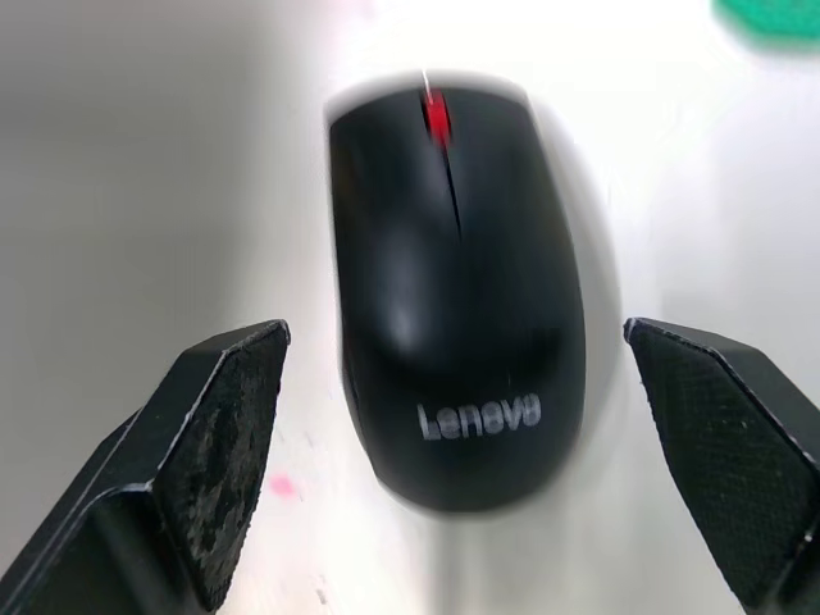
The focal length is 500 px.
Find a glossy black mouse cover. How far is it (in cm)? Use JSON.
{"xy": [465, 370], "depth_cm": 10.0}
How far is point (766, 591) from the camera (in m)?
0.062
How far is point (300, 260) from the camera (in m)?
0.140
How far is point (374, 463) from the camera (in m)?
0.108
